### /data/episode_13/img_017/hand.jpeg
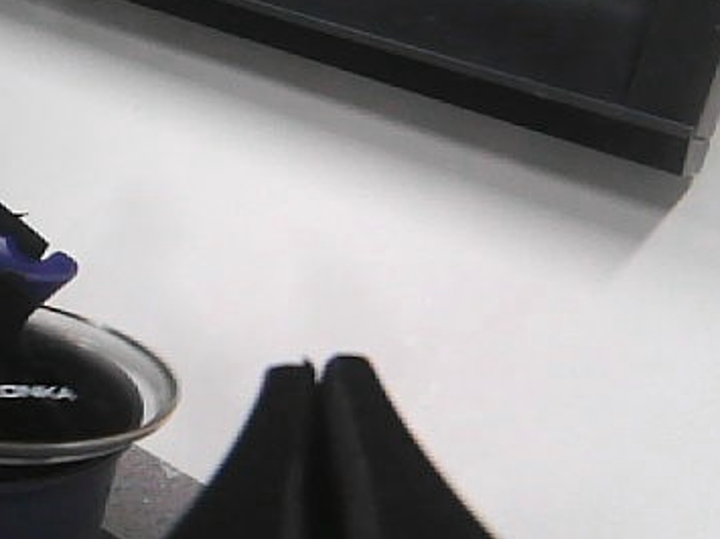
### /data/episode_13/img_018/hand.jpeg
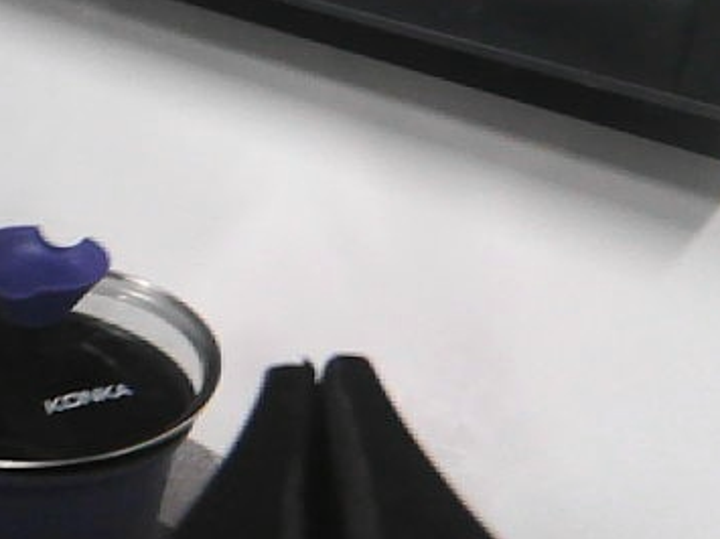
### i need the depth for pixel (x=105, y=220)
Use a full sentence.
Pixel (x=105, y=220) lies at roughly 0.744 meters from the camera.

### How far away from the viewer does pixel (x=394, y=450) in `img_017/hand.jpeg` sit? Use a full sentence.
Pixel (x=394, y=450) in `img_017/hand.jpeg` sits 0.087 meters from the camera.

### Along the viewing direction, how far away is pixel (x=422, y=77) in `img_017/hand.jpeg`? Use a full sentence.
The camera is separated from pixel (x=422, y=77) in `img_017/hand.jpeg` by 0.532 meters.

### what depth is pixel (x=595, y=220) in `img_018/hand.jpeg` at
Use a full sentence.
The distance between the camera and pixel (x=595, y=220) in `img_018/hand.jpeg` comes out to 0.574 meters.

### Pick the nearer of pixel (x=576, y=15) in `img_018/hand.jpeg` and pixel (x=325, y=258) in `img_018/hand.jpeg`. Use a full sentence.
Comparing how far pixel (x=576, y=15) in `img_018/hand.jpeg` and pixel (x=325, y=258) in `img_018/hand.jpeg` are from the camera, the nearer is pixel (x=576, y=15) in `img_018/hand.jpeg`.

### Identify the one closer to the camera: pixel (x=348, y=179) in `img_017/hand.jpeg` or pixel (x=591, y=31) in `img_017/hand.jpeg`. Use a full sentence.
Out of pixel (x=348, y=179) in `img_017/hand.jpeg` and pixel (x=591, y=31) in `img_017/hand.jpeg`, closest to the camera is pixel (x=591, y=31) in `img_017/hand.jpeg`.

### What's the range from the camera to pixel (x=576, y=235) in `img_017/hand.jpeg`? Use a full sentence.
The distance between the camera and pixel (x=576, y=235) in `img_017/hand.jpeg` comes out to 0.574 meters.

